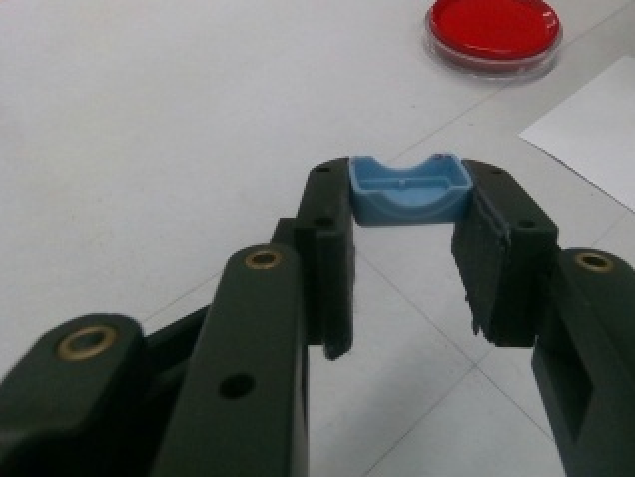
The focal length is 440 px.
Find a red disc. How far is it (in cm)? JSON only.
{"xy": [494, 28], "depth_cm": 25.2}
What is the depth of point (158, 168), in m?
0.205
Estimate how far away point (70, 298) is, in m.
0.165
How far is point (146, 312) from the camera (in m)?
0.162
